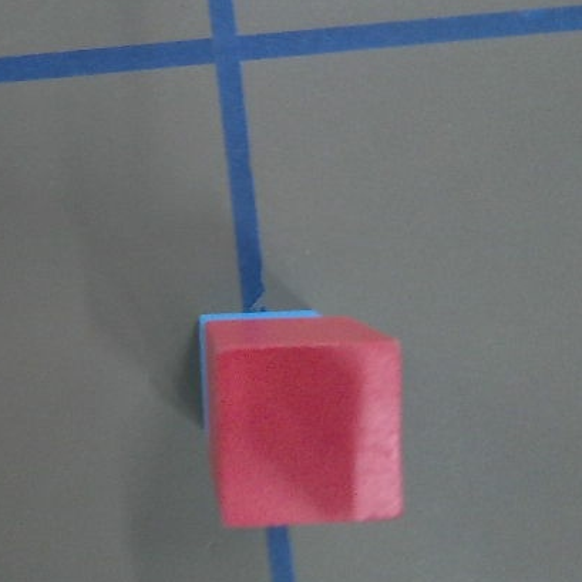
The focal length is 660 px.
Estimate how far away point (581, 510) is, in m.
0.28
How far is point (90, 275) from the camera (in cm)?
26.8
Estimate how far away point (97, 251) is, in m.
0.27
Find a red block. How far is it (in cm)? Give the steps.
Position in the image: (305, 389)
Edge pixels: (210, 421), (401, 419)
Apparent size = √((401 - 210)² + (421 - 419)²) = 191 px
Physical size ≈ 5.1 cm
Depth = focal length × physical size / apparent size = 660 × 5.1 / 191 = 17.6 cm
